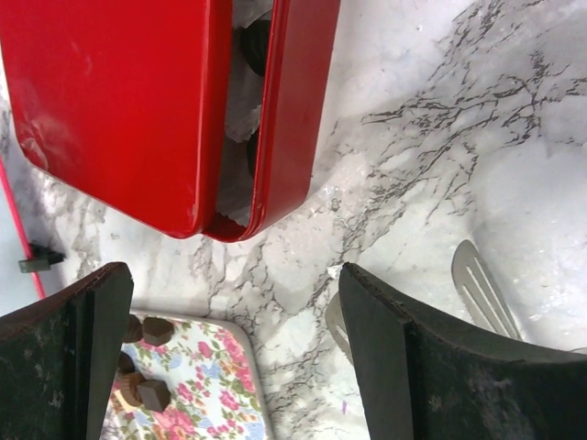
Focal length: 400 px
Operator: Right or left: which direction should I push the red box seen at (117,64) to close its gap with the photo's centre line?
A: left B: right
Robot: B
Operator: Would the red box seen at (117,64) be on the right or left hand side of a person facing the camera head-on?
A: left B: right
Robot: B
